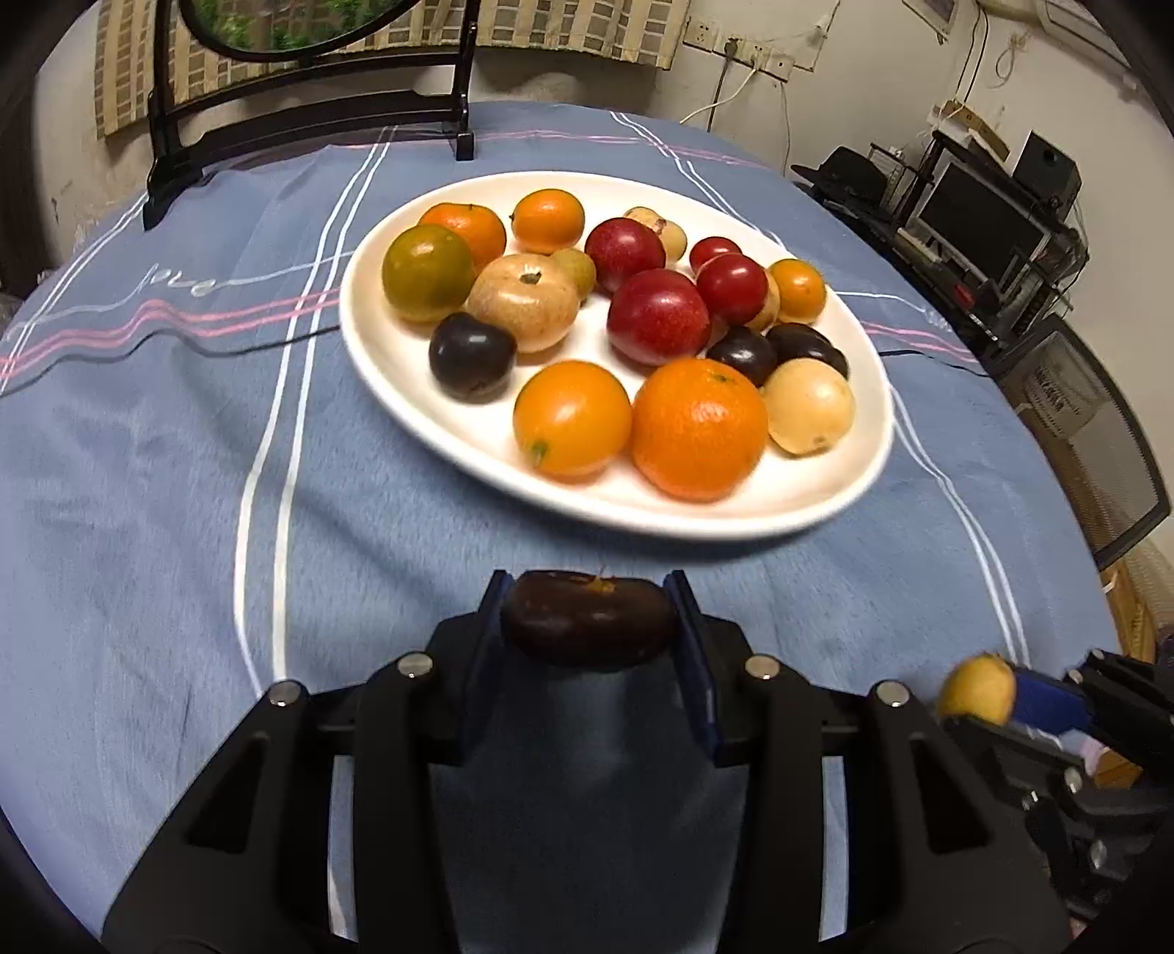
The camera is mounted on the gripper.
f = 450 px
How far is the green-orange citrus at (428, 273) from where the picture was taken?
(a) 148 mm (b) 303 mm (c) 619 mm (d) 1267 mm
a
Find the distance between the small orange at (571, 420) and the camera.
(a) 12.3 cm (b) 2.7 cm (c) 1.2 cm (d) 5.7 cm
a
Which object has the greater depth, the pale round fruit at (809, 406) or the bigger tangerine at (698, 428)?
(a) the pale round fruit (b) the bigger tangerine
a
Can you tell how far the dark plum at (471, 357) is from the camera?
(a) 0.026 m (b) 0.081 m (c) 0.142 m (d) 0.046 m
c
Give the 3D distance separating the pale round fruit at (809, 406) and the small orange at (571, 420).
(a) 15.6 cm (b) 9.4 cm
b
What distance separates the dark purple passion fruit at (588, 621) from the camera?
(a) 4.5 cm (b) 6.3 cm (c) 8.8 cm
c
